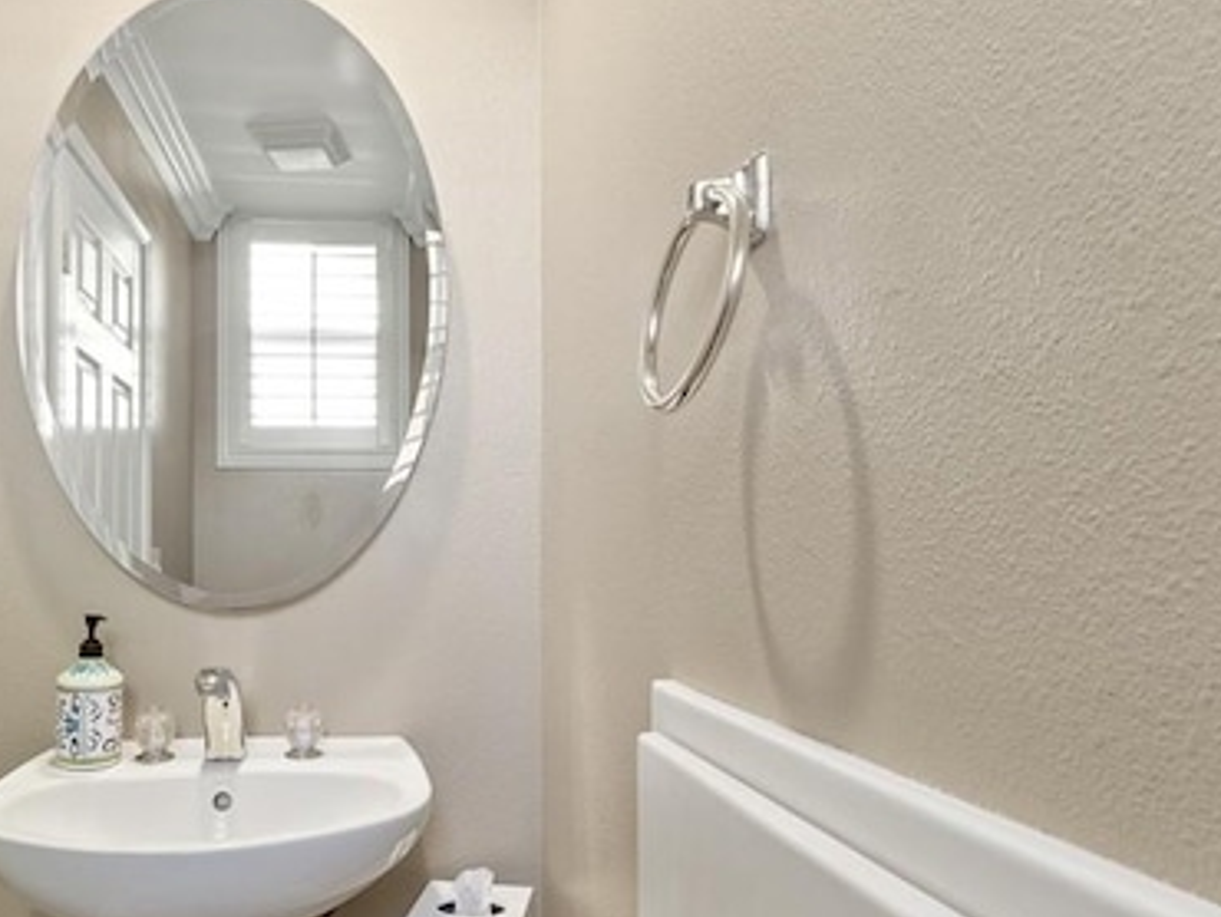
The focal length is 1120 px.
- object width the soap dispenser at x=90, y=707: 8 centimetres
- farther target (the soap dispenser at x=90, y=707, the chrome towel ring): The soap dispenser
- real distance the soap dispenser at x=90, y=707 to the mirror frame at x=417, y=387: 58 centimetres
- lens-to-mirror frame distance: 149 centimetres
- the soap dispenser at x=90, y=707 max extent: 18 centimetres
